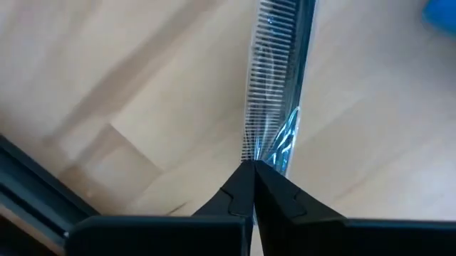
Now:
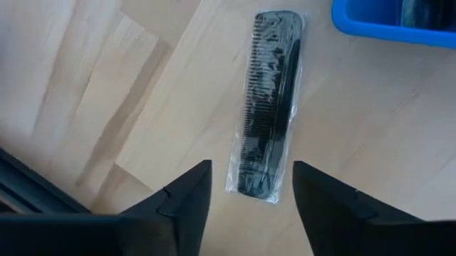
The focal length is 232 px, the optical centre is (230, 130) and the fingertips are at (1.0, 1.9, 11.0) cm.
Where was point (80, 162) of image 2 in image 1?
[55, 116]
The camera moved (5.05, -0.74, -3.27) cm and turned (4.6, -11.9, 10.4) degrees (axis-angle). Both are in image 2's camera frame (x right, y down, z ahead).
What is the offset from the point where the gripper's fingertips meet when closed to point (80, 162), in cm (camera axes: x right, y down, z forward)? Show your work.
In image 1: (55, 116)
Lens distortion: small
With the camera's turn undone = (55, 116) rotated by (-4.6, 11.9, -10.4) degrees = (122, 159)
Parallax in x = 122 − 80 = 42 px
Pixels from centre = 122 − 230 = -108 px
Depth = (focal length × move right − pixels from centre × move ahead) / parallax = (232 × 5.05 − (-108) × (-3.27)) / 42 = (1171.6 − 353.16) / 42 = 818.44 / 42 = 19.5 cm
Right of the camera ≈ -12.8 cm
Down from the camera ≈ 2.8 cm
From the fingertips = (right, down, depth) − fingertips = (-12.8, 2.8, 19.5) − (1.0, 1.9, 11.0) = (-13.8, 0.9, 8.5) cm
Between the fingers? no
